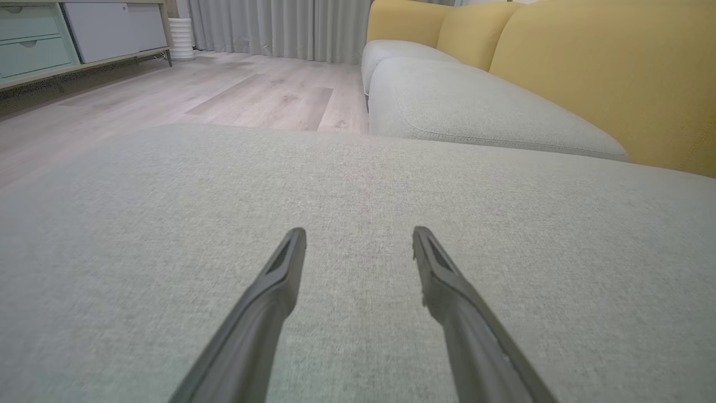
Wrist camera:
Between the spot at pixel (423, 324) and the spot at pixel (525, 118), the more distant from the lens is the spot at pixel (525, 118).
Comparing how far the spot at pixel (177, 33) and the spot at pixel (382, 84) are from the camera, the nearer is the spot at pixel (382, 84).
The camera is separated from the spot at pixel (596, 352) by 15 centimetres.
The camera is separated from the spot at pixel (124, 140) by 32 centimetres.
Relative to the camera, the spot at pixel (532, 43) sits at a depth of 108 centimetres.
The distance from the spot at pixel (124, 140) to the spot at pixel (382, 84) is 90 centimetres.
